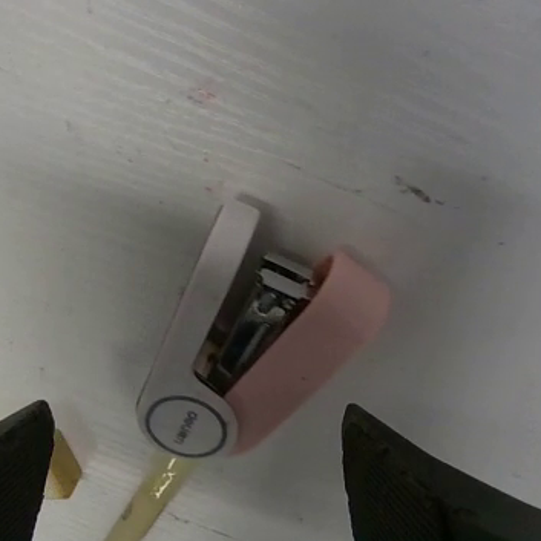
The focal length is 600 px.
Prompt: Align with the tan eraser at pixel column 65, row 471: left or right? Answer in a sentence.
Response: With respect to the fingers, the tan eraser at pixel column 65, row 471 is located on the left.

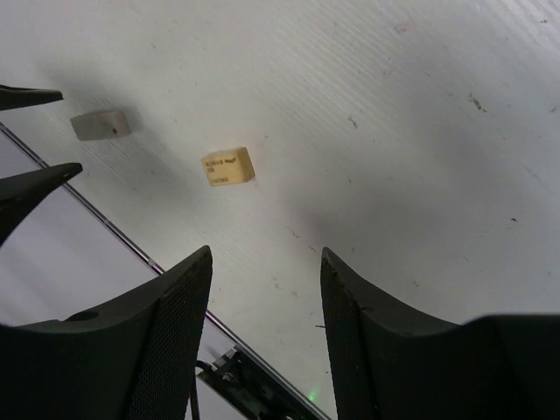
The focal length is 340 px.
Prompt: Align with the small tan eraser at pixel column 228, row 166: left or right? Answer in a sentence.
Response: With respect to the fingers, the small tan eraser at pixel column 228, row 166 is located on the left.

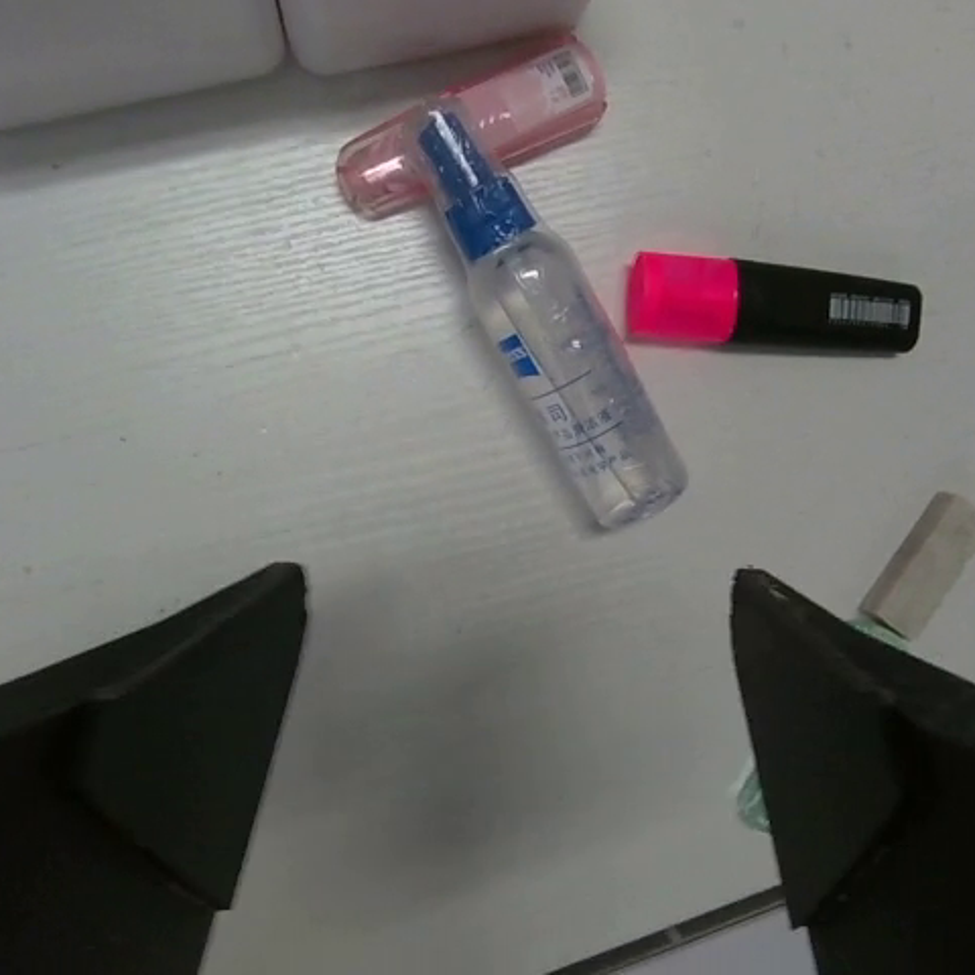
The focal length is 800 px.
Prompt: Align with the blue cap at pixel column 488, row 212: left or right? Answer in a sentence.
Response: With respect to the fingers, the blue cap at pixel column 488, row 212 is located on the left.

